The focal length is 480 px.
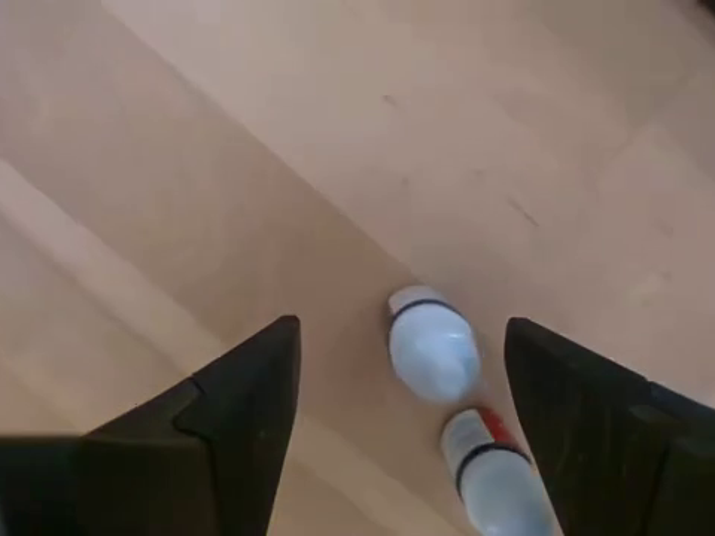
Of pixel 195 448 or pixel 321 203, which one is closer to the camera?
pixel 195 448

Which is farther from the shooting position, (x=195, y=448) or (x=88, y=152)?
(x=88, y=152)

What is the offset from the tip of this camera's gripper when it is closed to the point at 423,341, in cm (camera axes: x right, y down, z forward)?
(0.3, -0.2, -0.4)

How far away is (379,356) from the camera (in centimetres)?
12.5

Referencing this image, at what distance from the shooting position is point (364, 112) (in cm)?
11.8

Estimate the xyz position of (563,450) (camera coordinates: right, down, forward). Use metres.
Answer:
(0.036, 0.031, 0.082)

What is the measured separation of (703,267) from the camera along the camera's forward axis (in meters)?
0.122

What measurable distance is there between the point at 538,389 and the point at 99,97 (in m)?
0.120

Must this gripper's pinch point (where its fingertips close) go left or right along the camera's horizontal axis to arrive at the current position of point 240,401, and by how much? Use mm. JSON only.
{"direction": "left", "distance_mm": 28}

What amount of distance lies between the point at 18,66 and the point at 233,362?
0.097m

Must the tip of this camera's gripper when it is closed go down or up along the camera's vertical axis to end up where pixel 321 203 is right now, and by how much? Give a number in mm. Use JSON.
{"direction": "up", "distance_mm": 35}

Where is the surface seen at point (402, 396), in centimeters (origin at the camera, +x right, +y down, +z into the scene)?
(1.2, 3.4, 12.6)

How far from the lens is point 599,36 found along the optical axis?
0.378 ft

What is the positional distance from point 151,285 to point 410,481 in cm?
8.6

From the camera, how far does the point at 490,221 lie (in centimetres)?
12.1

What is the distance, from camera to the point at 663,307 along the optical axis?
0.123 m

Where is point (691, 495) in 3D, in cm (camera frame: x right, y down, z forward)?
(3.9, 2.7, 5.5)

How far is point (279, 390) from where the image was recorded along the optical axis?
0.084 metres

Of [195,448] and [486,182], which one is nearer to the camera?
[195,448]

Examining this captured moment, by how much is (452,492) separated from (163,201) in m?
0.107

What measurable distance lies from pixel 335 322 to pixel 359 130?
0.049 m

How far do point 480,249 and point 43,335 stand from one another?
0.377ft

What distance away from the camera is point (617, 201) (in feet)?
0.394

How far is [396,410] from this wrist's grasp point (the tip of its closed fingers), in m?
0.026

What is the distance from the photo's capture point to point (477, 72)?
0.383 feet
